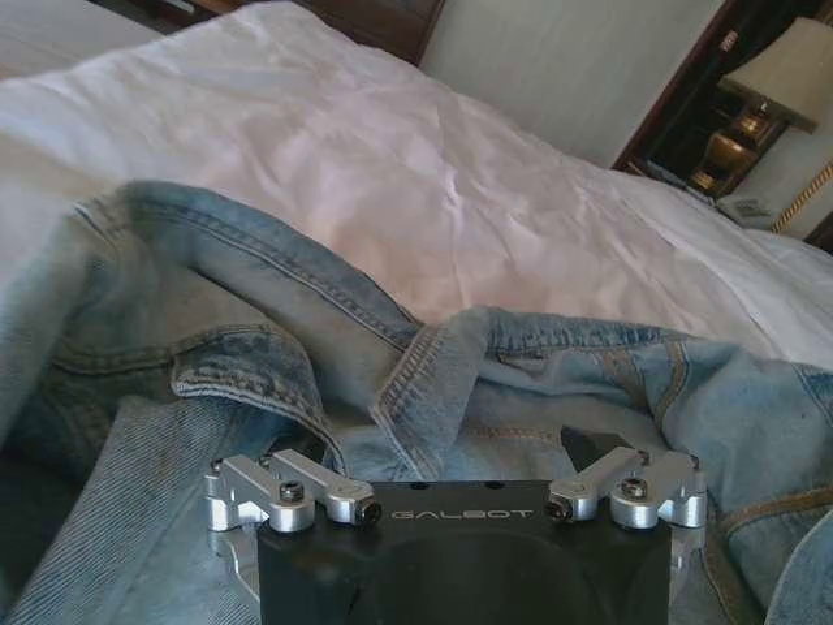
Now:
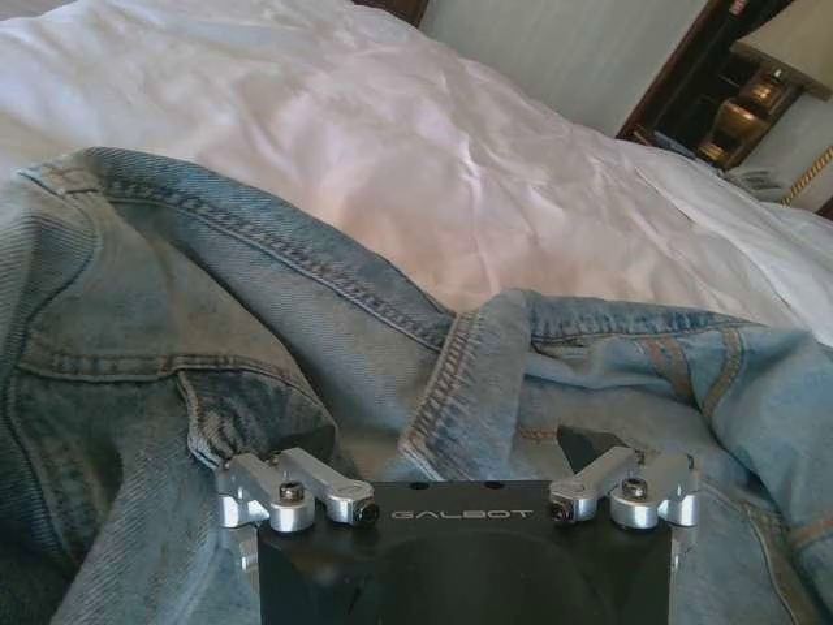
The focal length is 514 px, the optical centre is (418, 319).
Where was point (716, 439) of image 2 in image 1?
[665, 441]
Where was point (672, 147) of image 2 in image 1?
[663, 177]
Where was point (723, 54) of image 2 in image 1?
[712, 88]
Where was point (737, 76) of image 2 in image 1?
[730, 108]
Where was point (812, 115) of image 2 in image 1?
[798, 146]
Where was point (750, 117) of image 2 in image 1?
[739, 149]
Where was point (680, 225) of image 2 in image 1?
[659, 252]
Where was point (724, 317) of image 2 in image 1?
[674, 332]
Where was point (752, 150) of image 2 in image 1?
[742, 179]
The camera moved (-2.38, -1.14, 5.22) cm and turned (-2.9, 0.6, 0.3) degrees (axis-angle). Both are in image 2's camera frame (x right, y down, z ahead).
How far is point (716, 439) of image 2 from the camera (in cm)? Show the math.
In image 1: (665, 441)
Lens distortion: small
With the camera's turn undone = (665, 441) rotated by (2.9, -0.6, -0.3) degrees = (656, 412)
Parallax in x = 656 - 716 = -60 px
Pixels from centre = 656 - 418 = 238 px
Depth = (focal length * move right - pixels from centre * move ahead) / parallax = (514 * (-2.38) - 238 * 5.22) / (-60) = (-1223.32 - 1242.36) / (-60) = -2465.68 / (-60) = 41.1 cm
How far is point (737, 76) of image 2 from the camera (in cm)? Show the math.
In image 1: (730, 108)
Lens distortion: small
With the camera's turn undone = (730, 108) rotated by (2.9, -0.6, -0.3) degrees = (728, 77)
Parallax in x = 728 - 737 = -9 px, too small to triangulate
Estimated depth: about 308.1 cm
